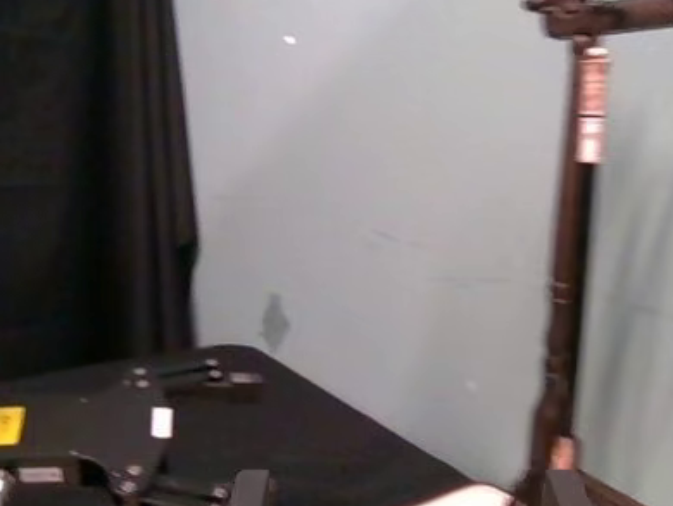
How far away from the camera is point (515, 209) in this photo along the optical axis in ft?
1.692

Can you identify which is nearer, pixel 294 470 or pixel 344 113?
pixel 294 470

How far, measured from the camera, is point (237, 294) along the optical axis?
93.3 cm

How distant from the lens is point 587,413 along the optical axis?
471 millimetres

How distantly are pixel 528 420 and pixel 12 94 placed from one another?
0.749 meters

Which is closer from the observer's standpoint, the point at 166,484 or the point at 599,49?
the point at 599,49

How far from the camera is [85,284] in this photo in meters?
0.993

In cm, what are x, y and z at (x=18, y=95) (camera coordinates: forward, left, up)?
(89.5, 40.5, 20.0)

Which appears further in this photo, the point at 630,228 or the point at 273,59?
the point at 273,59

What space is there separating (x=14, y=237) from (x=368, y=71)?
54.8 centimetres

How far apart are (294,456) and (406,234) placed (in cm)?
22.5

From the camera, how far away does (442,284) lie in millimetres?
591

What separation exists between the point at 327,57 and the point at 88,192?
17.83 inches

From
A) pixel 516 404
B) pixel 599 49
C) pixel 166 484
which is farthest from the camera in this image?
pixel 516 404

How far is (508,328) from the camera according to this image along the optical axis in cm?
53.0

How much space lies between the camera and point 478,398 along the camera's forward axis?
1.846 ft

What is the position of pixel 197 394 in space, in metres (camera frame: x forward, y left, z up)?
(0.401, 0.081, -0.083)

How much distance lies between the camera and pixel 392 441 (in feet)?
2.057

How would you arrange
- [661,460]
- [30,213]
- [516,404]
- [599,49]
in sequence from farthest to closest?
[30,213] → [516,404] → [661,460] → [599,49]

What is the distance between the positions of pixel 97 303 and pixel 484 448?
25.92 inches

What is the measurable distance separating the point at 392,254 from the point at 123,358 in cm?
55.4

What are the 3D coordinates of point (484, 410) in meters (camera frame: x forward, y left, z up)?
(0.557, -0.123, -0.131)

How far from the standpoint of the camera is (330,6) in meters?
0.683
